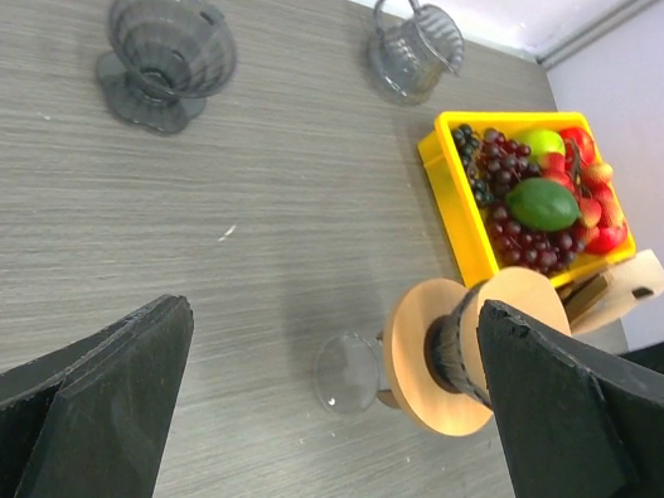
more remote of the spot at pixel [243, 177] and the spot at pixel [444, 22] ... spot at pixel [444, 22]
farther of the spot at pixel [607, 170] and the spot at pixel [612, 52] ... spot at pixel [612, 52]
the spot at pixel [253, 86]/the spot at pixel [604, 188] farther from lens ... spot at pixel [604, 188]
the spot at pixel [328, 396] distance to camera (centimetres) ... 47.7
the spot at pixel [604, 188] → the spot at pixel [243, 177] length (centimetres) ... 51.5
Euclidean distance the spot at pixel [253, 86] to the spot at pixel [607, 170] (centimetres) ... 49.7
